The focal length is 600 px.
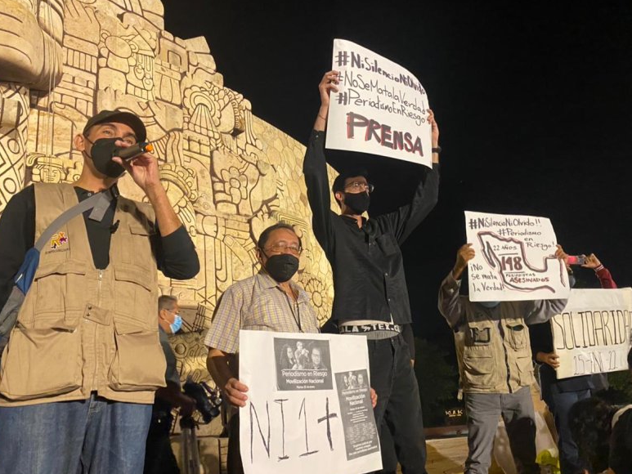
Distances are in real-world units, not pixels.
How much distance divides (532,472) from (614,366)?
1341 mm

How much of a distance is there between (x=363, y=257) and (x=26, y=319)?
1687 mm

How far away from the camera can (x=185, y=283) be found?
805 cm

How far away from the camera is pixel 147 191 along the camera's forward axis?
1.97 meters

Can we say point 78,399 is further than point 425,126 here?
No

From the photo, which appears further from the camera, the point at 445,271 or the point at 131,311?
the point at 445,271

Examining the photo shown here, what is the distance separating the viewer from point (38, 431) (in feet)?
5.45

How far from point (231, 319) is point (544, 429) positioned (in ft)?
15.6

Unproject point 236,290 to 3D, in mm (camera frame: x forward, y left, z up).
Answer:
(2755, 361, -244)

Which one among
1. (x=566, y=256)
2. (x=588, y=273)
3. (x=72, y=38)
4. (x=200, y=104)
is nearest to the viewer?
(x=566, y=256)

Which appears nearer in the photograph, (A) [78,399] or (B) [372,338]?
(A) [78,399]

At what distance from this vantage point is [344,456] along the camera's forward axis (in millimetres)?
2522

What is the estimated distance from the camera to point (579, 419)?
3926mm

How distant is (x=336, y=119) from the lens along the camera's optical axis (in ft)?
10.2

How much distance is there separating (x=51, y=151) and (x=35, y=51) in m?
1.40

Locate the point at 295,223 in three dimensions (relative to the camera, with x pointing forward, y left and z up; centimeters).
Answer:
(1125, 38, 25)

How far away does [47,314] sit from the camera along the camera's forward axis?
5.71 ft

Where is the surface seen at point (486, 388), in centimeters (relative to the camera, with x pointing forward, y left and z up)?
(372, -105, -94)

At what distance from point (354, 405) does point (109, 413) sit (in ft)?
3.77

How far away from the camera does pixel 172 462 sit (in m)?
4.05

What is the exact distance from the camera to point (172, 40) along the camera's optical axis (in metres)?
8.96

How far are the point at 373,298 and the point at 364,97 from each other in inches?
42.8

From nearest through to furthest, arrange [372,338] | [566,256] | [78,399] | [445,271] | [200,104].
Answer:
1. [78,399]
2. [372,338]
3. [566,256]
4. [200,104]
5. [445,271]
